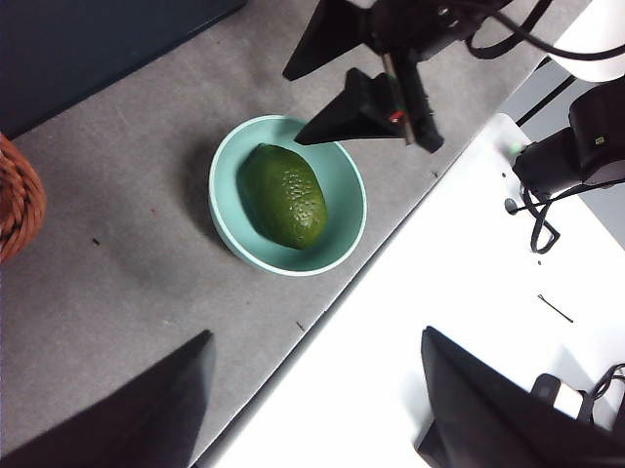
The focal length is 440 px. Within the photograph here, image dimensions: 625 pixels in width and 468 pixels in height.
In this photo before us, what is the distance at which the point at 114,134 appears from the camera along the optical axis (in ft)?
1.061

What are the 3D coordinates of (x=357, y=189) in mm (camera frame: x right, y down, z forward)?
(30, -36, 350)

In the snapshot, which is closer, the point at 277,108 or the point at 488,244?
the point at 277,108

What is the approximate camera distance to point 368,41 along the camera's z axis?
0.307 m

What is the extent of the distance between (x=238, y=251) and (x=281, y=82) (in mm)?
183

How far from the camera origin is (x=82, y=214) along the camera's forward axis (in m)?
0.300

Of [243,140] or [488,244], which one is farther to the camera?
[488,244]

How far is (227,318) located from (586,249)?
0.438 metres

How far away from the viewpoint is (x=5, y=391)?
25.8cm

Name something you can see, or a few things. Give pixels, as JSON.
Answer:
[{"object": "bowl", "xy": [227, 229]}]

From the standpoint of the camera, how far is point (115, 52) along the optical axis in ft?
1.113

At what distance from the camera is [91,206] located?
30.4cm

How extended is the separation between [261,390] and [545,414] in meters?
0.275

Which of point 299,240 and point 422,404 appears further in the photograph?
point 422,404

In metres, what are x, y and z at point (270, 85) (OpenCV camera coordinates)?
(-0.044, -0.134, 0.396)

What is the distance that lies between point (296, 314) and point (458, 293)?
170 mm

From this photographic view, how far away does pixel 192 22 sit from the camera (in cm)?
37.5

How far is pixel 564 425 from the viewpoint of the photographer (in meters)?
0.074
